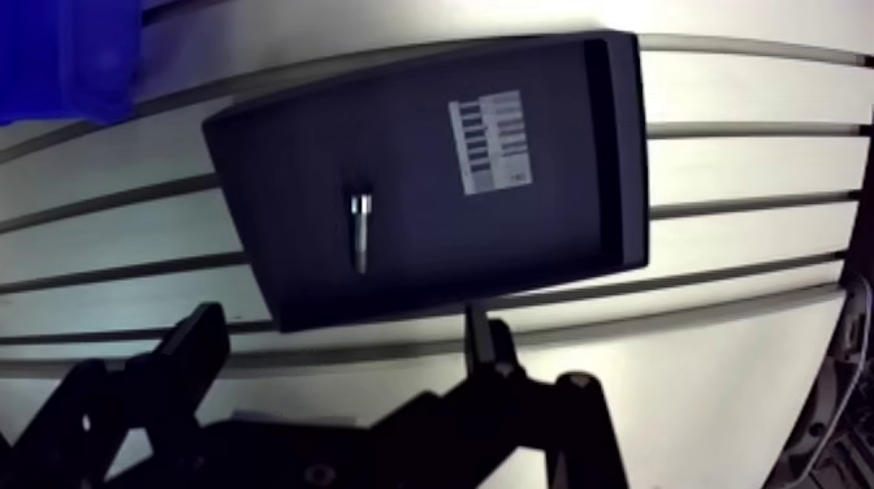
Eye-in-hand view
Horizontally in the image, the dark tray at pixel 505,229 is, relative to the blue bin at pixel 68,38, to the right.
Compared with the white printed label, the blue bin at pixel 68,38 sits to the left in the photo.
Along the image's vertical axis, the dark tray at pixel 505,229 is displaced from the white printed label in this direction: down.
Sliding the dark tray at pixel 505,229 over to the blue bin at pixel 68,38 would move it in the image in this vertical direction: up.
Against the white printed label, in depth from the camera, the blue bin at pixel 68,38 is closer.
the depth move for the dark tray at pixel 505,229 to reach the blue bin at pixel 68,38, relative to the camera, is closer
